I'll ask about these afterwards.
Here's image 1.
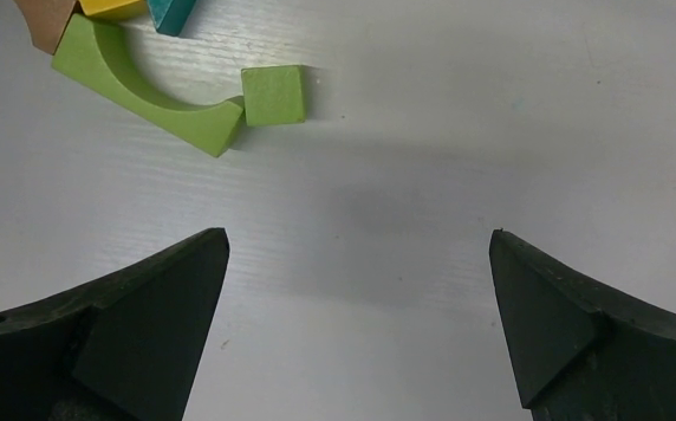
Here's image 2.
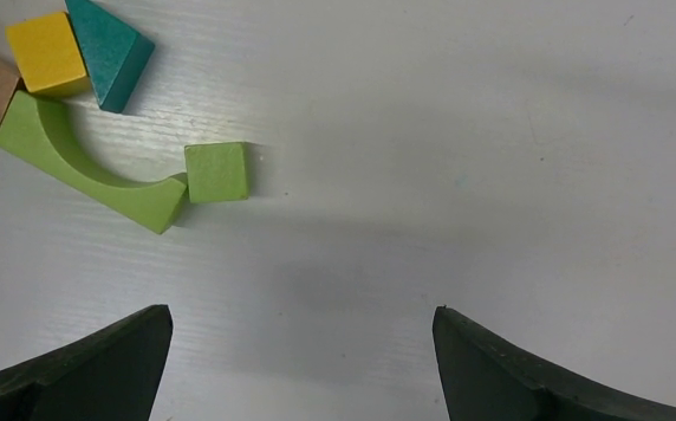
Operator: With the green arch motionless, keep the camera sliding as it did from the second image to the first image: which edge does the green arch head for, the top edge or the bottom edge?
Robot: The top edge.
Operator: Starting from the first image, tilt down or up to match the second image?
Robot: Up.
